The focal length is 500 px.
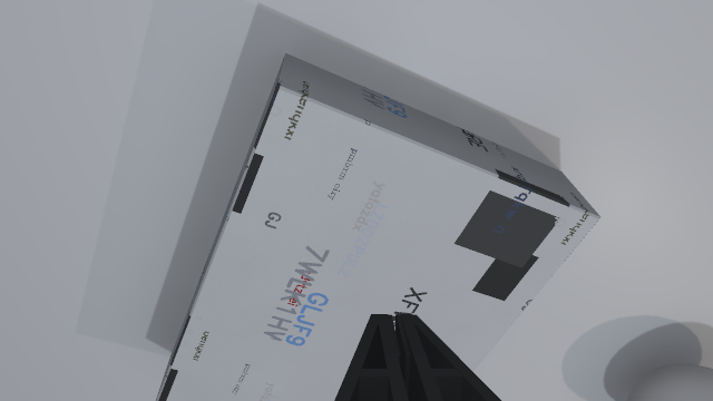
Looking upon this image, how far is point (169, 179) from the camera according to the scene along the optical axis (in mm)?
206

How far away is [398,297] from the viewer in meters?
0.197

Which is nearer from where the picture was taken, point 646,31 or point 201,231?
point 646,31

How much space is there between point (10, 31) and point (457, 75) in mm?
160

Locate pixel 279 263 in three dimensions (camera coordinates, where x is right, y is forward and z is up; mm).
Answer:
(-29, 185, -23)

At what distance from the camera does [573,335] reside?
0.881ft

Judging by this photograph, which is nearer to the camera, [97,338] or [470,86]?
[470,86]

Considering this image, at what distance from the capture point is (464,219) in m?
0.179

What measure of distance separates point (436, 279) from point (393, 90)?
75 mm

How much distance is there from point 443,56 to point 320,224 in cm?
7.8

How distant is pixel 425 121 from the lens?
185 millimetres

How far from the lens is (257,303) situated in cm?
19.4

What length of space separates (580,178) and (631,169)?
22mm

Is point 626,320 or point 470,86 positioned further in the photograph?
point 626,320

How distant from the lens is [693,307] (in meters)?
0.262

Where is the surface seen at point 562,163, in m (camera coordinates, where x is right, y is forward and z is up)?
(0.088, 0.212, 0.016)

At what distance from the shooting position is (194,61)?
0.181m
